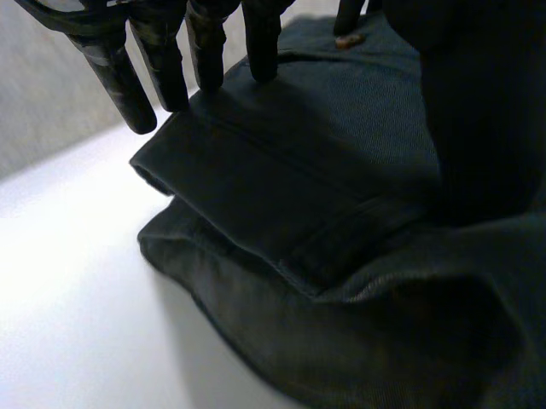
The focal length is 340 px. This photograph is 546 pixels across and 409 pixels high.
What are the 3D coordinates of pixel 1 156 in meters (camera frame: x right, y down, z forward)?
(-0.394, -0.074, 0.479)

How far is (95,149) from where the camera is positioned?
1.521 feet

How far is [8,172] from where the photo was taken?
0.49m

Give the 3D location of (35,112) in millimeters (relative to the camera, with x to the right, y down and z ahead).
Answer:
(-346, -138, 482)

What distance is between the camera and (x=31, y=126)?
1.593 feet

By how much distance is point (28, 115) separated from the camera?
479 millimetres

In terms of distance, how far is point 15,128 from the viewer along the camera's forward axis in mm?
476

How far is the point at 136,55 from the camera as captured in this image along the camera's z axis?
0.52 metres

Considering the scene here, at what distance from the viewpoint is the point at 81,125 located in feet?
1.70

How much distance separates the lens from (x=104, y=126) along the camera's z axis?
53.6 cm

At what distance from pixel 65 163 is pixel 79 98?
4.54 inches

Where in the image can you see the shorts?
(324, 214)
